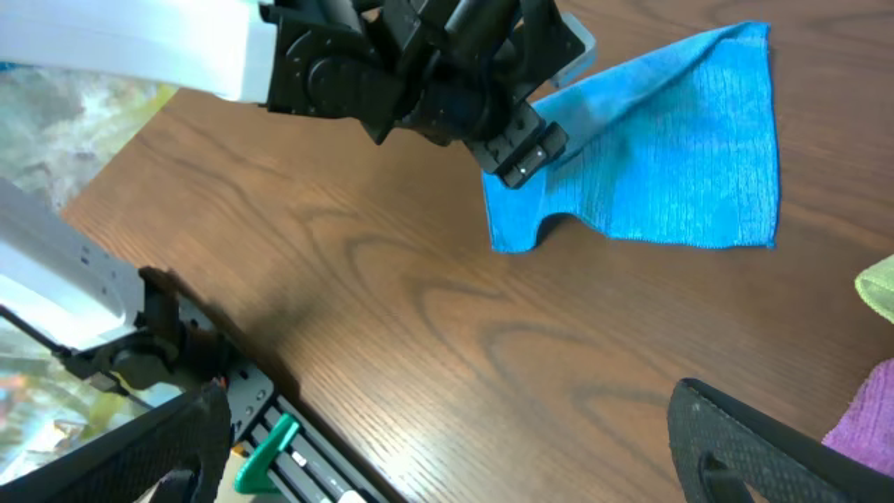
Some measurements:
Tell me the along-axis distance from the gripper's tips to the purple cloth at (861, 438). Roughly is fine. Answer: ~15 cm
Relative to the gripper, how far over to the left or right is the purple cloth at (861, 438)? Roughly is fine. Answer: right by 28 cm
